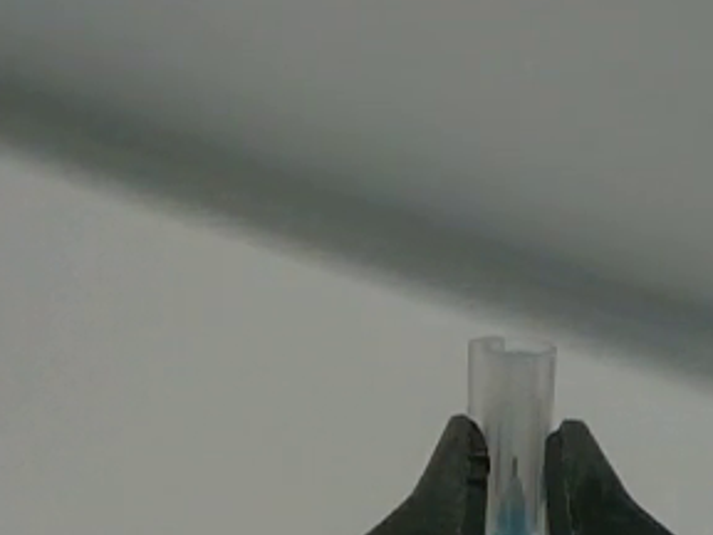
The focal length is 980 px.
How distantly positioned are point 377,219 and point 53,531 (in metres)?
0.274

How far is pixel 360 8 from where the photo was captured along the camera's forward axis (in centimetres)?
57.1

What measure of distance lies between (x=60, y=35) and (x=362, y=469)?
0.395 m

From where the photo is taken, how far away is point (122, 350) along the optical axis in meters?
0.572

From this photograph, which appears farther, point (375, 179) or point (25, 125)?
point (25, 125)

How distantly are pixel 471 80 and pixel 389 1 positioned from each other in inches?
2.49

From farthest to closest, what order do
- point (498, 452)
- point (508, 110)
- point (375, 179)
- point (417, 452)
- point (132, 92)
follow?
point (132, 92)
point (375, 179)
point (508, 110)
point (417, 452)
point (498, 452)

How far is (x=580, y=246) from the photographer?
598mm

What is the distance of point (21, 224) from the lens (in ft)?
2.125

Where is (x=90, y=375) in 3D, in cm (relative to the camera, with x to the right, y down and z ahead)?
(-14.2, 5.9, 56.1)

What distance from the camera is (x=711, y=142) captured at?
505mm

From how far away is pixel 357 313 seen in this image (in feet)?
1.895

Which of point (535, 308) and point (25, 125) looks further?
point (25, 125)

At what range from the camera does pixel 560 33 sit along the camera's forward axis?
0.513 m

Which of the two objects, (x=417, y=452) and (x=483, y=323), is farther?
(x=483, y=323)

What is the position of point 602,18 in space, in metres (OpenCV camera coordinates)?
(0.127, -0.129, 0.494)

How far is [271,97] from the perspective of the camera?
0.654 metres

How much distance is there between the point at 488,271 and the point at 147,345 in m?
0.206

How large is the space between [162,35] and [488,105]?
231mm

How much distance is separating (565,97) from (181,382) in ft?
0.862

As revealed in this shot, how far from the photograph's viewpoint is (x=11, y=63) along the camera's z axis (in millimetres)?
765

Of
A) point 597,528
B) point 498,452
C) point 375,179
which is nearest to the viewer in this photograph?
point 597,528

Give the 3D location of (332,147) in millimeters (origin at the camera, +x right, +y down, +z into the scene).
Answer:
(-13, -78, 654)
